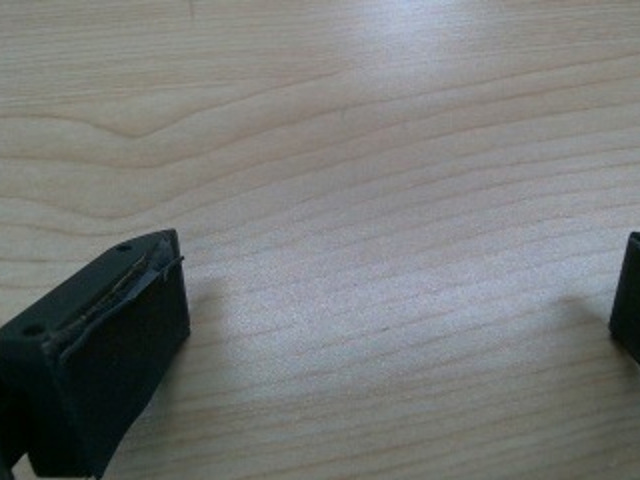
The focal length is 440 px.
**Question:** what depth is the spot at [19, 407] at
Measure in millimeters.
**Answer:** 59 millimeters

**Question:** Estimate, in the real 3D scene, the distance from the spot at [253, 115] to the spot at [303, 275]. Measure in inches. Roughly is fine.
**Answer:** 2 inches

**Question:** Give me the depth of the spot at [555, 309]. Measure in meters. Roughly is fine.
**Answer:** 0.10 meters

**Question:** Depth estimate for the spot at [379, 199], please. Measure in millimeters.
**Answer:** 114 millimeters

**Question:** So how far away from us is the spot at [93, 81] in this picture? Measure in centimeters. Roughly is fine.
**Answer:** 14 centimeters

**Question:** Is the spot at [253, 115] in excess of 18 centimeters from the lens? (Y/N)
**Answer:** N

